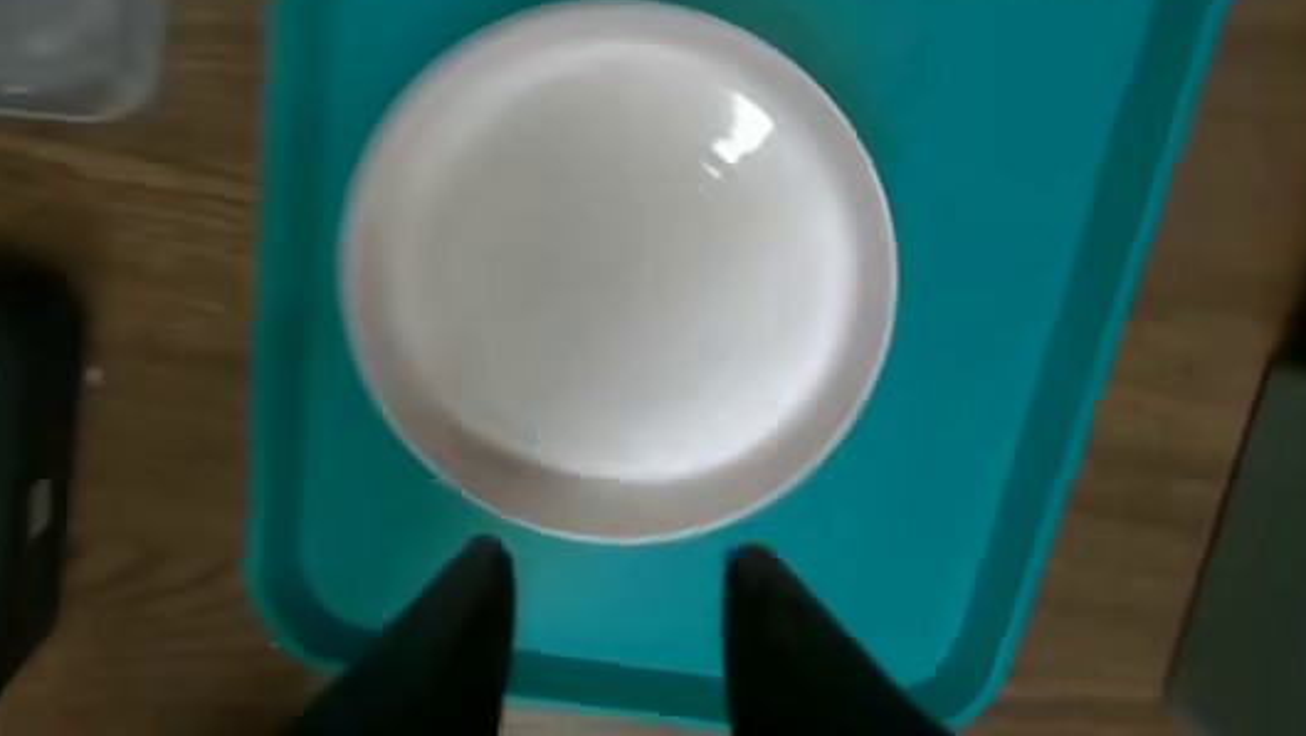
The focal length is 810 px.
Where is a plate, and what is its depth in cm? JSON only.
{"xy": [620, 267], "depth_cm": 28.8}
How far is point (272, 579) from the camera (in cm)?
31.5
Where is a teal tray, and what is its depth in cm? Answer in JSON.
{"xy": [1065, 144], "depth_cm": 28.2}
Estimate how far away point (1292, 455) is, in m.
0.293
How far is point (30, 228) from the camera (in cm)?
29.2
